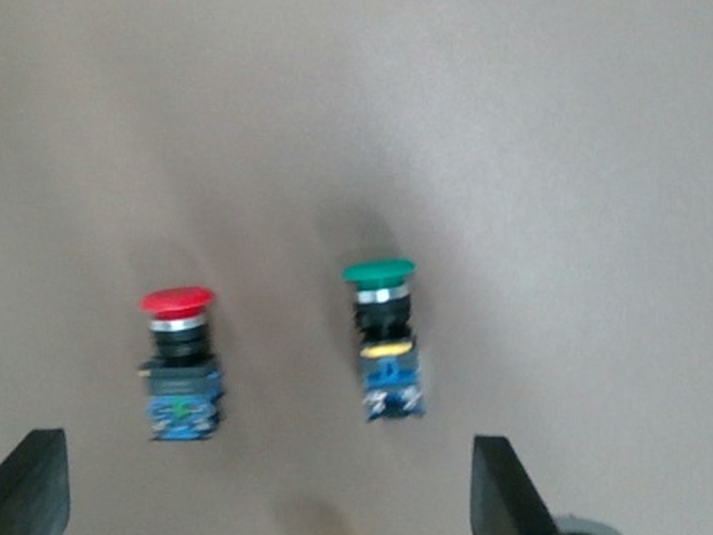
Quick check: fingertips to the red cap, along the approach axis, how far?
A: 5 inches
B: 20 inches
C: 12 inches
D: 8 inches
D
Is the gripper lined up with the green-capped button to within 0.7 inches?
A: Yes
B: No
B
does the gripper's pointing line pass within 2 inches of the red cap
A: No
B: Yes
A
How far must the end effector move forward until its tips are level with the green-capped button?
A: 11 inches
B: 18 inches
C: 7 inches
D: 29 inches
C
